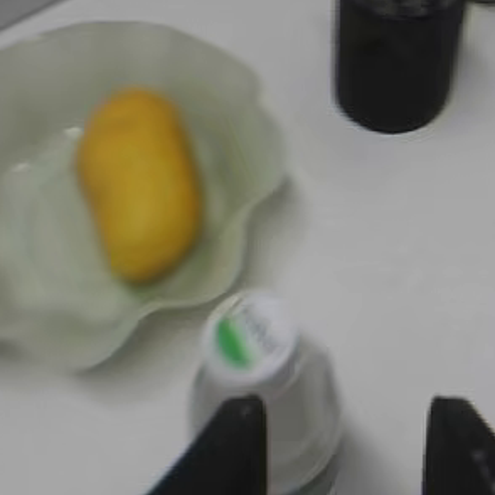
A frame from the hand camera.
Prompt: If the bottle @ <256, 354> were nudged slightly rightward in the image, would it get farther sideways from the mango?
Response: yes

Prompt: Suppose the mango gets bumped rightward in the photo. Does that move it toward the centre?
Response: yes

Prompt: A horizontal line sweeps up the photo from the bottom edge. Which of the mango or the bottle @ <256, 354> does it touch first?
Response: the bottle

